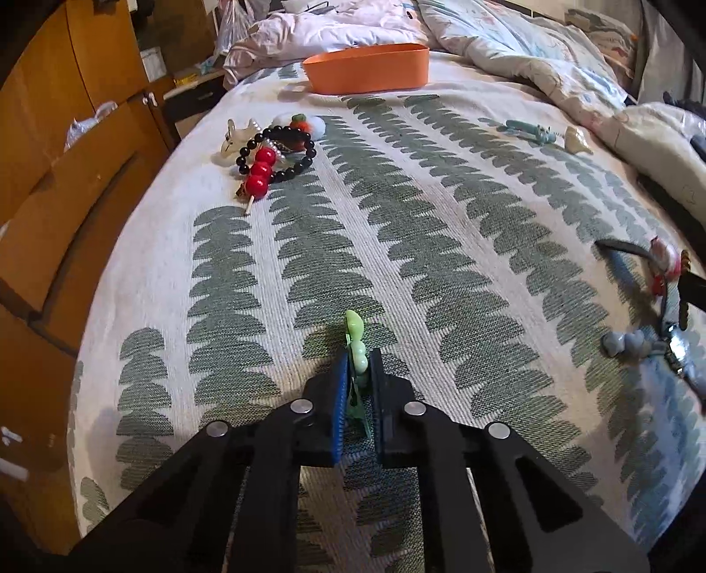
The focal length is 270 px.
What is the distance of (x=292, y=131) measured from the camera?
22.3 centimetres

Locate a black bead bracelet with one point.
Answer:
(287,170)

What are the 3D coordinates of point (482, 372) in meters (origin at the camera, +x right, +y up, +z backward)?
(0.060, -0.040, -0.113)

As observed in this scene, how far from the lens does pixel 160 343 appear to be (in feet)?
0.416

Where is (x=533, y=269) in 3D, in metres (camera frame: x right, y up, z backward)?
(0.107, 0.011, -0.137)

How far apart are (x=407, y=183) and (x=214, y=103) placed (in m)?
1.434

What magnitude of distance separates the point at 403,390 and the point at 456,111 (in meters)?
0.323

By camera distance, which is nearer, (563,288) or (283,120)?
(563,288)

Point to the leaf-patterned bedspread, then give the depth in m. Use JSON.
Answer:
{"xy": [441, 199], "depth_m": 0.177}

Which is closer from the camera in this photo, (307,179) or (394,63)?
(307,179)

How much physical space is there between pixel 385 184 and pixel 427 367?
138 mm

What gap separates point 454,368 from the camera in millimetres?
116

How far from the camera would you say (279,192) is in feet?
0.666

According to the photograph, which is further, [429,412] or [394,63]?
[394,63]

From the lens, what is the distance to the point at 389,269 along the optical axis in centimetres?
15.2

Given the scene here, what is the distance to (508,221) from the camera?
0.514 ft

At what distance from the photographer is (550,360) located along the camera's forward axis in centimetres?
10.9

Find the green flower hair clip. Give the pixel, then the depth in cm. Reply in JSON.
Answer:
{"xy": [356, 353], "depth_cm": 11.4}

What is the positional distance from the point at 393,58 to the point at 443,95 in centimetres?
9.9

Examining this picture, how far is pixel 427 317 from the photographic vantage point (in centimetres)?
13.3
